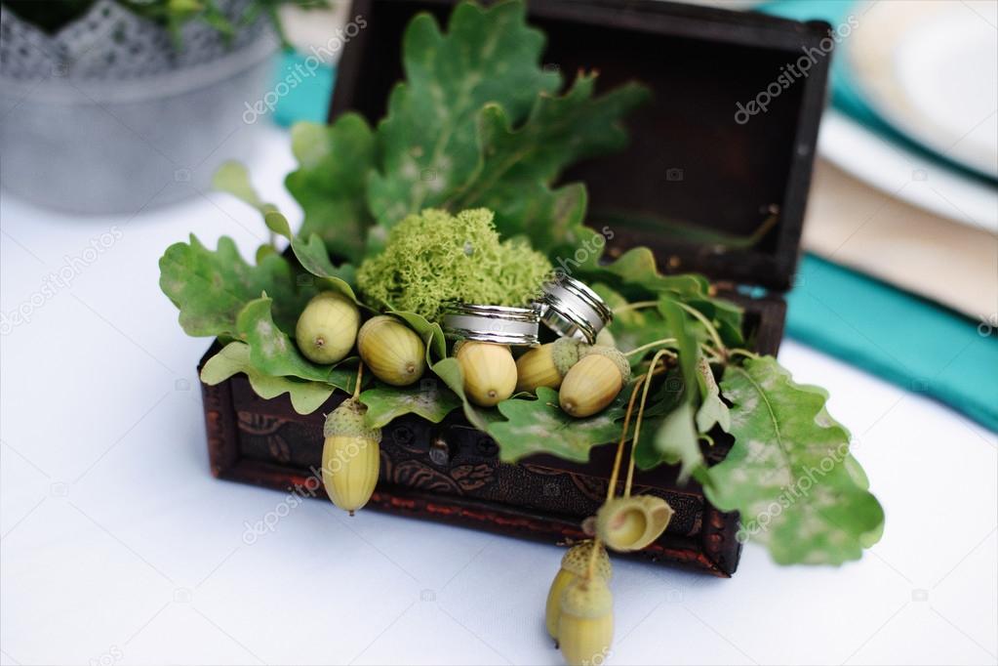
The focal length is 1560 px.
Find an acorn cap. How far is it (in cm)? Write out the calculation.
Location: (633, 521)
Edges: (596, 530), (674, 512)
Apparent size = sqrt((674 - 596)^2 + (530 - 512)^2) = 80 px
Real size: about 1.6 cm
Depth = focal length * real size / apparent size = 1560 * 1.6 / 80 = 31.2 cm
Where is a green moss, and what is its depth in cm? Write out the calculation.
Location: (451, 265)
Edges: (357, 272), (549, 263)
Apparent size = sqrt((549 - 357)^2 + (272 - 263)^2) = 192 px
Real size: about 4.3 cm
Depth = focal length * real size / apparent size = 1560 * 4.3 / 192 = 34.9 cm
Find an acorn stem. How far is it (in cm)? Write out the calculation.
Location: (640, 418)
Edges: (623, 495), (658, 350)
Apparent size = sqrt((658 - 623)^2 + (495 - 350)^2) = 149 px
Real size: about 3.1 cm
Depth = focal length * real size / apparent size = 1560 * 3.1 / 149 = 32.5 cm
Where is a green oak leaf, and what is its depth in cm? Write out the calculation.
Location: (791, 471)
Edges: (738, 366), (839, 562)
Apparent size = sqrt((839 - 738)^2 + (562 - 366)^2) = 220 px
Real size: about 4.5 cm
Depth = focal length * real size / apparent size = 1560 * 4.5 / 220 = 31.9 cm
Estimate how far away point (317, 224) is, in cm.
38.5
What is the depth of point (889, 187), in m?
0.427
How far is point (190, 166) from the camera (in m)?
0.456
